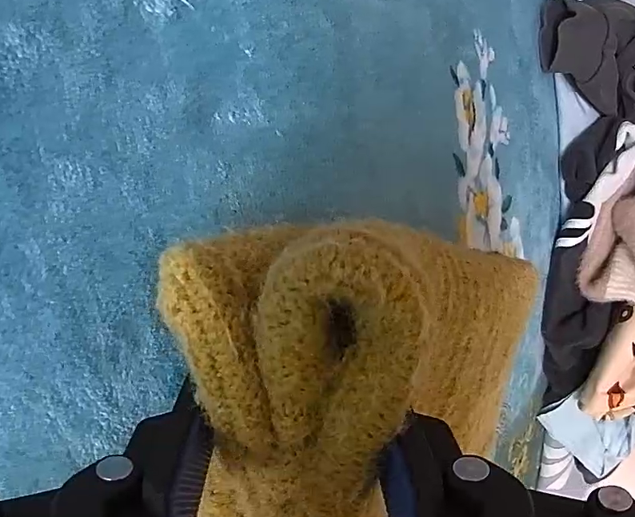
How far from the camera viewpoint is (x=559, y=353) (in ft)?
1.64

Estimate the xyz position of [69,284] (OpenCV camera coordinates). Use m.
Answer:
(-0.064, 0.007, 0.115)

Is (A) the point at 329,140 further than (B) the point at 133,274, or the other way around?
(A) the point at 329,140

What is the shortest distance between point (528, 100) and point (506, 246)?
12.7 cm

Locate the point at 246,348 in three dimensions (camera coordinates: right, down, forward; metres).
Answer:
(-0.015, 0.020, 0.104)

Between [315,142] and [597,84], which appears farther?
[597,84]

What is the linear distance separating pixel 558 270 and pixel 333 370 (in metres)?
0.44

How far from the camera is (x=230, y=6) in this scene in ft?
0.46

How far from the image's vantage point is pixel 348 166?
0.654 ft

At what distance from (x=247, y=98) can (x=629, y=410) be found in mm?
564

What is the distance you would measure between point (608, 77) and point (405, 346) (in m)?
0.46

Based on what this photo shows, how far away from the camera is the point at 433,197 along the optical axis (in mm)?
262

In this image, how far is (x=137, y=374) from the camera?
135 mm

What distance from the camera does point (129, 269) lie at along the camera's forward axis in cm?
13.0

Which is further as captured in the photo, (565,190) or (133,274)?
(565,190)

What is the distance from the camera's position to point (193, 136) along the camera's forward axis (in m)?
0.14

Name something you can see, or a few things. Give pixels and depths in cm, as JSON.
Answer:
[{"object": "mustard knit sweater", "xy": [328, 322], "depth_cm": 10.5}]

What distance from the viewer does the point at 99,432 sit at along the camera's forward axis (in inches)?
4.93
